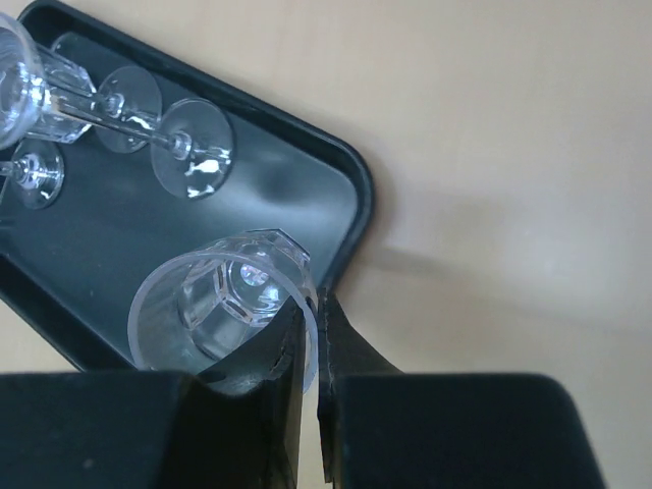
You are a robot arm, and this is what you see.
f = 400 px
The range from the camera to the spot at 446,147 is 23cm.
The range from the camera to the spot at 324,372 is 8cm.
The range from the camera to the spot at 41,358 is 36cm.
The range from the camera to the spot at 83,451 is 3cm.
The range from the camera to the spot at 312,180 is 26cm.
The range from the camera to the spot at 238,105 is 26cm.
